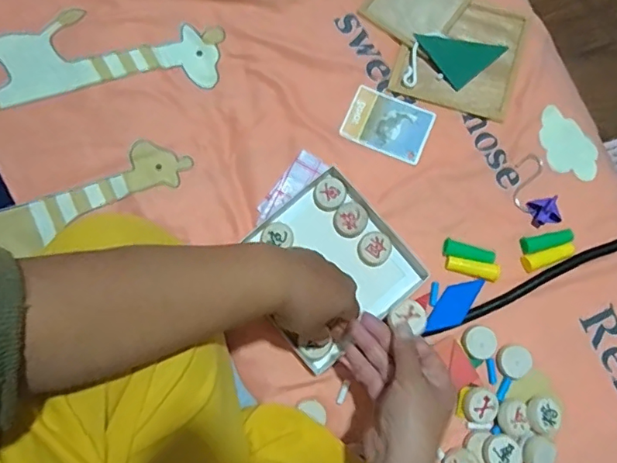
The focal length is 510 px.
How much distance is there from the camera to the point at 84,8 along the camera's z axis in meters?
0.611

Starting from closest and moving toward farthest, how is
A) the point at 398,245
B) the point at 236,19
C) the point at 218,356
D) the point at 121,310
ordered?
1. the point at 121,310
2. the point at 218,356
3. the point at 398,245
4. the point at 236,19

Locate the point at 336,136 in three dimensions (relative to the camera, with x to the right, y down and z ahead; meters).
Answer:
(0.036, -0.117, 0.610)

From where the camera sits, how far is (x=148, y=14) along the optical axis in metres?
0.618

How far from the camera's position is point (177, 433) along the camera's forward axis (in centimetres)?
39.3

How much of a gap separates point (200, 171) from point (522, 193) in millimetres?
381

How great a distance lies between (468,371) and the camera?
55.2 centimetres

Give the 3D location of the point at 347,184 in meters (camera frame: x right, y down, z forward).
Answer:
(0.046, -0.054, 0.575)

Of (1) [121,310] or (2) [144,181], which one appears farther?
(2) [144,181]

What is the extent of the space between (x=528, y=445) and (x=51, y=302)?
0.475 meters

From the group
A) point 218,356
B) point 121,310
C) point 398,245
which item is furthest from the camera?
point 398,245

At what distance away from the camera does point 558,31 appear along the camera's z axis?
110.7 cm

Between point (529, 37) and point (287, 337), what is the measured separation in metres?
0.466

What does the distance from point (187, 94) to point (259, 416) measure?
372mm

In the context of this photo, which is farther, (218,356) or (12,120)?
(12,120)

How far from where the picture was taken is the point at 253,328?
554 millimetres

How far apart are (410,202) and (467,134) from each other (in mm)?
113

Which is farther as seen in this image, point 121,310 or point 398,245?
point 398,245

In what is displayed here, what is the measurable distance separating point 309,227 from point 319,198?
0.037m

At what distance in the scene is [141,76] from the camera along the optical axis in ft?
1.993

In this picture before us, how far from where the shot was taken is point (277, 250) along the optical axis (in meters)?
0.400

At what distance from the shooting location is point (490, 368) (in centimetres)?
55.9

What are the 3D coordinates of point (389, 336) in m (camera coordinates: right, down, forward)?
(0.078, 0.097, 0.486)
